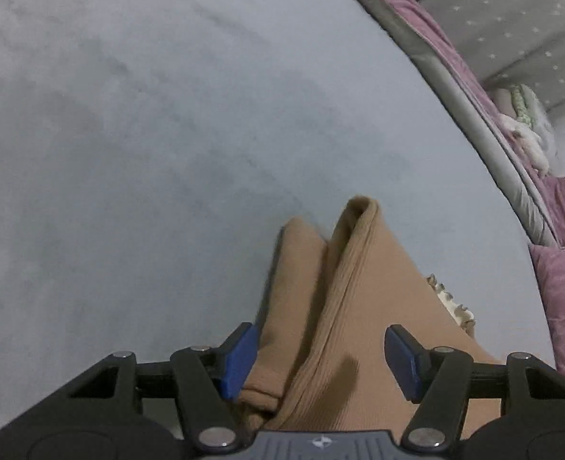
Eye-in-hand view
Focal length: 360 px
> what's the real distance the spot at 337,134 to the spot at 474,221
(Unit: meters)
0.360
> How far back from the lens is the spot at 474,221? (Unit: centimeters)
56.6
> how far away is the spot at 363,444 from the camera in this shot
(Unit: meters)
0.055
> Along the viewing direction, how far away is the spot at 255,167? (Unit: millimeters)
250
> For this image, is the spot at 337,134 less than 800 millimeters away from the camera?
Yes
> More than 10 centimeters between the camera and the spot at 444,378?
No
